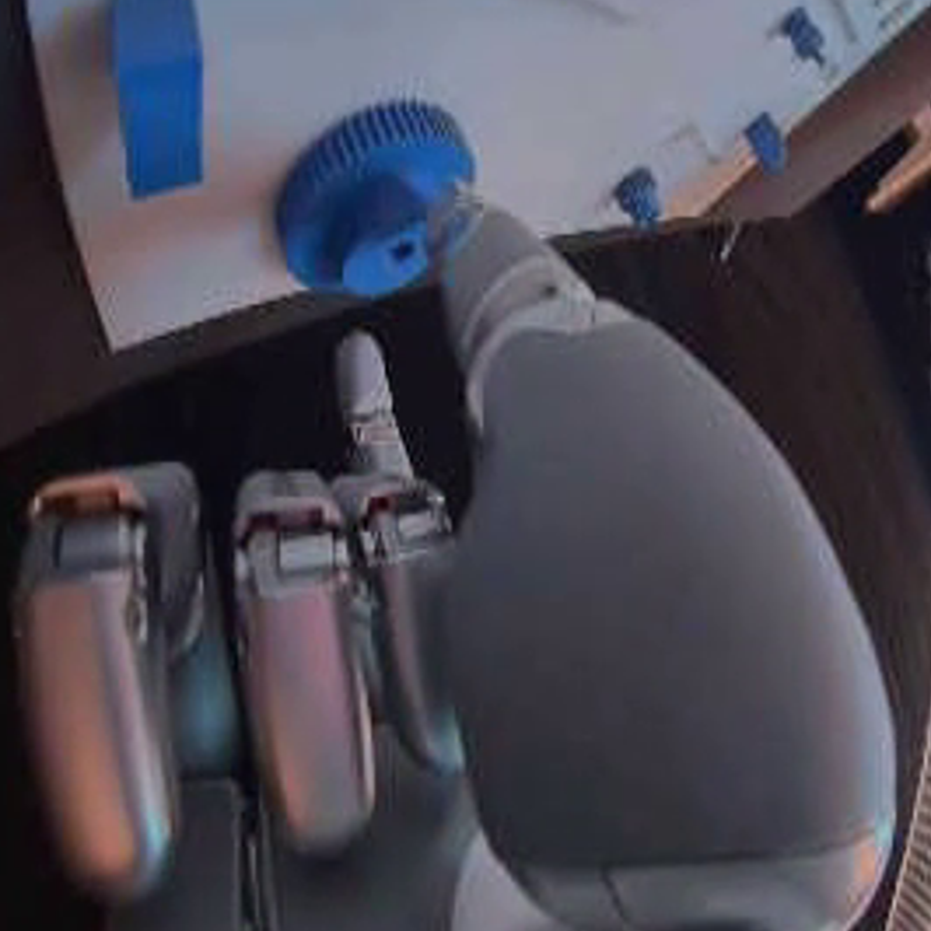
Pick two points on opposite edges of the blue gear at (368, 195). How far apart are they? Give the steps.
Physical span ~ 5.0 cm
Edges: (319, 288), (418, 103)
Span in the image = sqrt((418 - 319)**2 + (288 - 103)**2) = 210 px
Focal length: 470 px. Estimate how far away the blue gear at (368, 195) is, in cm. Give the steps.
Depth = focal length * physical span / span in the image = 470 * 5.0 / 210 = 11.2 cm
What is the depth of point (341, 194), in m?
0.109
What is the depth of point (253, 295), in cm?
14.4
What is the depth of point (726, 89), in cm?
18.3
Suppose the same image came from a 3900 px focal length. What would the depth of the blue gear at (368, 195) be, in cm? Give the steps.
Depth = focal length * physical span / span in the image = 3900 * 5.0 / 210 = 92.9 cm
